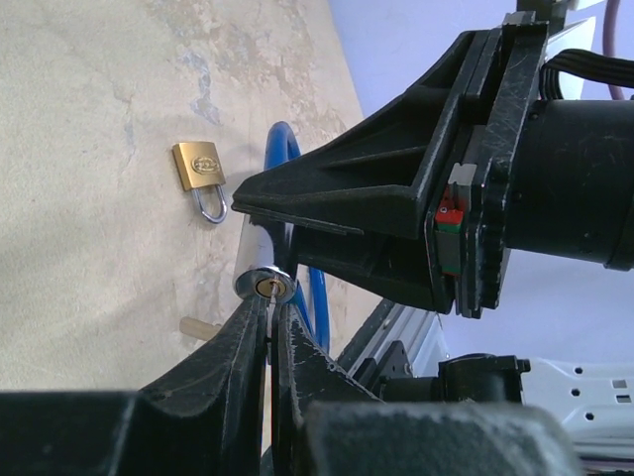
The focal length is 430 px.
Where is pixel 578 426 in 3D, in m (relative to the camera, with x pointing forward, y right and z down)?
(0.332, 0.199, 0.144)

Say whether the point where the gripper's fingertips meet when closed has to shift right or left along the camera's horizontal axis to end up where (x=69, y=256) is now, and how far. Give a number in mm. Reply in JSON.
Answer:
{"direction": "left", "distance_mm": 107}

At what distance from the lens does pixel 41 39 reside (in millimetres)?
215

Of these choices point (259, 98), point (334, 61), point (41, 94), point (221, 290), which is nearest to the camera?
point (41, 94)

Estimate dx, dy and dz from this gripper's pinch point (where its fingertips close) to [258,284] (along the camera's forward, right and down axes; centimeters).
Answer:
(0.7, -0.5, -0.9)

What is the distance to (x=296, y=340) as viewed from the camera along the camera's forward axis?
0.336ft

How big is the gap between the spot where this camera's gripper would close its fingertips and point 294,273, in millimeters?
23

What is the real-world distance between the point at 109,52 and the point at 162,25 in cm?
6.3

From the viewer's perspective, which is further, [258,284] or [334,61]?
[334,61]

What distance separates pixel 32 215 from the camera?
0.193m

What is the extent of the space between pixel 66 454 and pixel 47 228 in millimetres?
204

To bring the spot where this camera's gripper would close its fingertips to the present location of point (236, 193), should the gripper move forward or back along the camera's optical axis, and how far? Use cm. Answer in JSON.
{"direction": "forward", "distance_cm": 2.9}

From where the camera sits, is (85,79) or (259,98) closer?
(85,79)

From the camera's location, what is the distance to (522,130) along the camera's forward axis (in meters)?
0.140

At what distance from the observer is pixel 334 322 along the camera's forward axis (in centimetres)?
42.6

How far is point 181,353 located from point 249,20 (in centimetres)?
31.9

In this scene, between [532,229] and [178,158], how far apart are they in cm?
21.4

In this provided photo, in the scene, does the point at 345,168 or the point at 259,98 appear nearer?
the point at 345,168

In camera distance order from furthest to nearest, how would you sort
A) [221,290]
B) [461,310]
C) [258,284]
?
[221,290]
[461,310]
[258,284]

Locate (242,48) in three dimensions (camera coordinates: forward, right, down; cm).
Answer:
(38.4, -6.8, -17.3)

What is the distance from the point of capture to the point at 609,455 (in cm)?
32.8

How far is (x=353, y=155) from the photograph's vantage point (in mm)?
173

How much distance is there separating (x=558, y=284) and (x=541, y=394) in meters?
0.325

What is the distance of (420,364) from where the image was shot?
59.9 cm

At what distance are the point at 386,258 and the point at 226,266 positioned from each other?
0.158 metres

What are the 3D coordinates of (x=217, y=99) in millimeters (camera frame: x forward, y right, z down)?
(336, -80, -110)

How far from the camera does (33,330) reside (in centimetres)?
18.3
